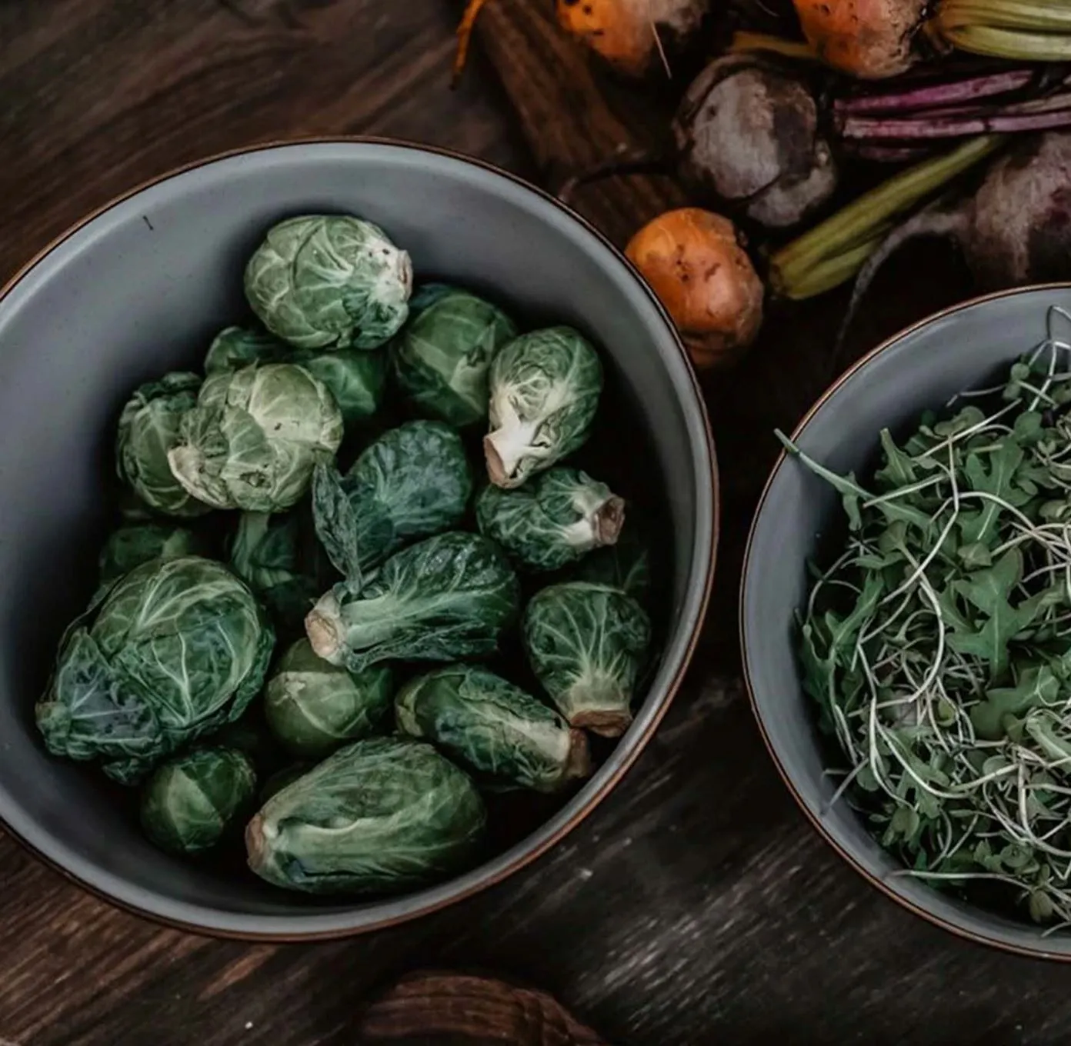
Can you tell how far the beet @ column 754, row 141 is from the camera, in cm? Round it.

60 cm

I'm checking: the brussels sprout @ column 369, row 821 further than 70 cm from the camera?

no

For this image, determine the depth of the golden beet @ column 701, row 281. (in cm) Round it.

60 cm

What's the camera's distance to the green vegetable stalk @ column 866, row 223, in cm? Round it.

61 cm

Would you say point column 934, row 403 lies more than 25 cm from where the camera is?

yes

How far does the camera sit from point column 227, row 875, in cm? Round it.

56 cm

